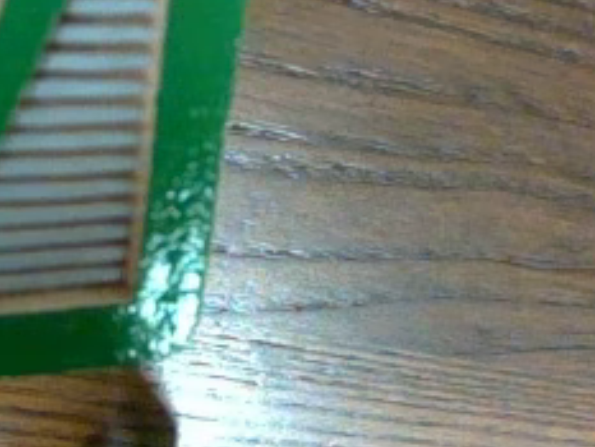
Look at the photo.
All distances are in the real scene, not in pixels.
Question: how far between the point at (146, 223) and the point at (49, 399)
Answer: Approximately 2.2 cm

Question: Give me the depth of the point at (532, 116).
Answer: Approximately 9.3 cm

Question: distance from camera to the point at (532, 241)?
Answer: Approximately 10.3 cm

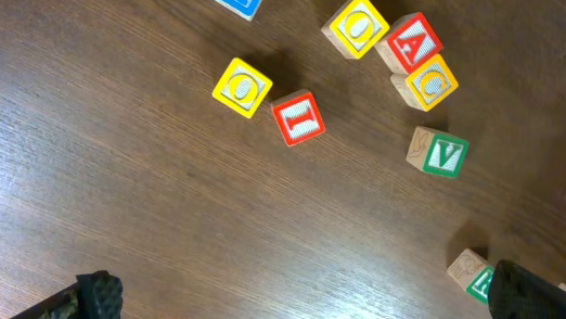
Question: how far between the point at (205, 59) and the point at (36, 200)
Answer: Approximately 17.3 cm

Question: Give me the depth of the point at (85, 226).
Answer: Approximately 28.8 cm

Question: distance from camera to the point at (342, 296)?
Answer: Approximately 32.5 cm

